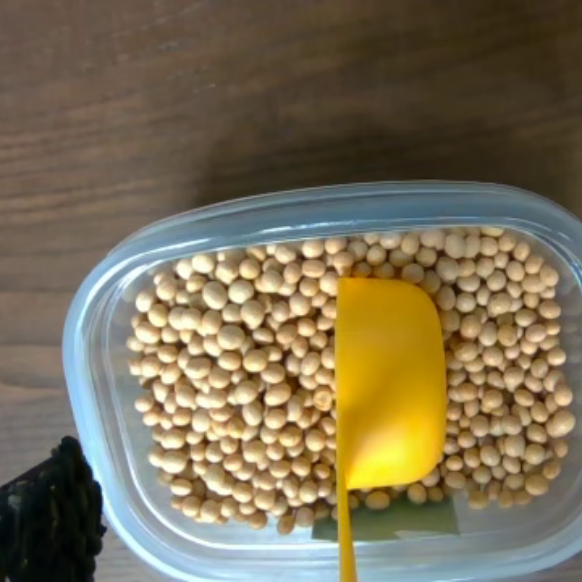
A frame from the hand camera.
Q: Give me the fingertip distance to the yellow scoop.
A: 2.2 inches from the fingertips.
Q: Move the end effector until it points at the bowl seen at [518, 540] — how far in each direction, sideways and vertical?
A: Move the gripper 2.2 inches right and 2.6 inches down.
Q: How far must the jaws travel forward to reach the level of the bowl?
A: 1.7 inches or so.
